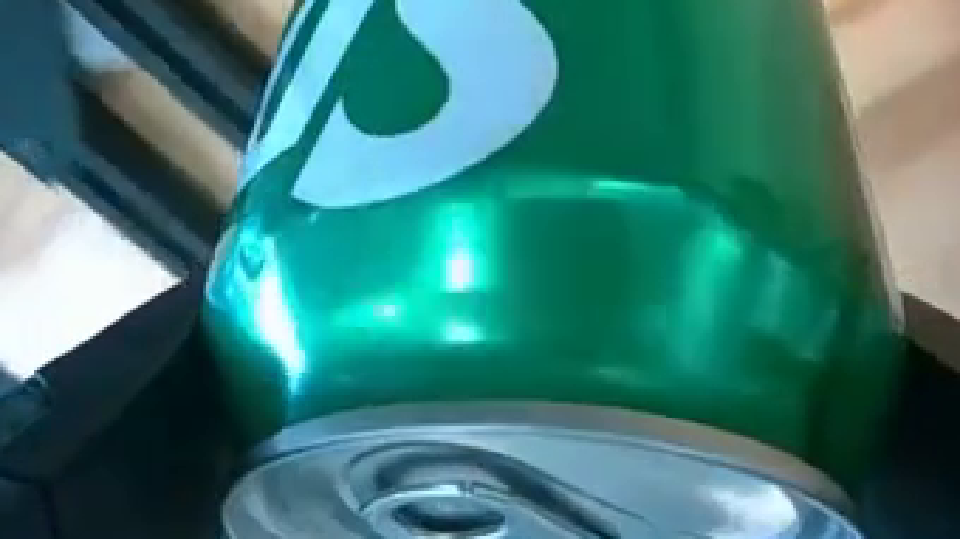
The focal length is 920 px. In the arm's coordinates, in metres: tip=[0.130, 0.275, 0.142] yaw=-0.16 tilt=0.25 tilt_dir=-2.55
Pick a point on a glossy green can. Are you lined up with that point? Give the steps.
Glossy green can: at (557, 77)
Where the gripper would land: (532, 303)
Offset right in the picture ≈ 0.003 m
Offset up in the picture ≈ 0.039 m
Picture right, in the arm's axes = (cos(yaw), sin(yaw)) = (cos(-0.16), sin(-0.16)) = (0.987, -0.159)
Picture up, in the arm's axes = (-sin(yaw), cos(yaw)) = (0.159, 0.987)
Move = offset right · picture right + offset up · picture up = 0.003 · (0.987, -0.159) + 0.039 · (0.159, 0.987) = (0.009, 0.038) m
Target = tip + move = (0.130, 0.275) + (0.009, 0.038) = (0.139, 0.313) m
Length of the move = √(0.009² + 0.038²) = 0.039 m
Lined up (within 0.02 m)? 0.039 ≥ 0.02, so no
